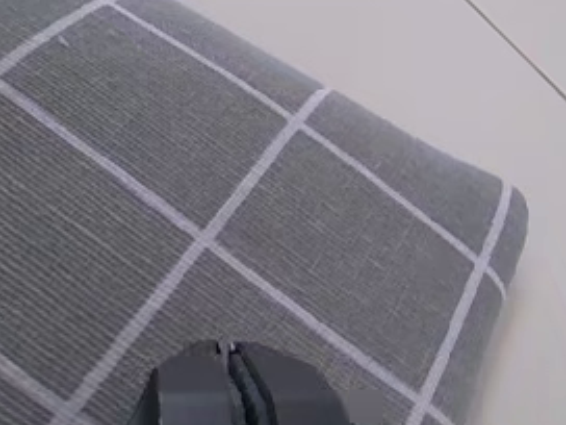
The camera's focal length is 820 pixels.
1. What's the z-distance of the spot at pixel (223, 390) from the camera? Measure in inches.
approximately 3.2 inches
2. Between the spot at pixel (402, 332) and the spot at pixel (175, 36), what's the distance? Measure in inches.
approximately 2.6 inches
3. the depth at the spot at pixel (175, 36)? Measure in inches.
approximately 6.0 inches
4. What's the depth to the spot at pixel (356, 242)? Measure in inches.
approximately 5.4 inches
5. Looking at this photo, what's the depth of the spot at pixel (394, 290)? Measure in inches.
approximately 5.4 inches
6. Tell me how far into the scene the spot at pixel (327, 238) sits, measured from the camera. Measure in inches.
approximately 5.3 inches
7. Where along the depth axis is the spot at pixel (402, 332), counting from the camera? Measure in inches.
approximately 5.2 inches
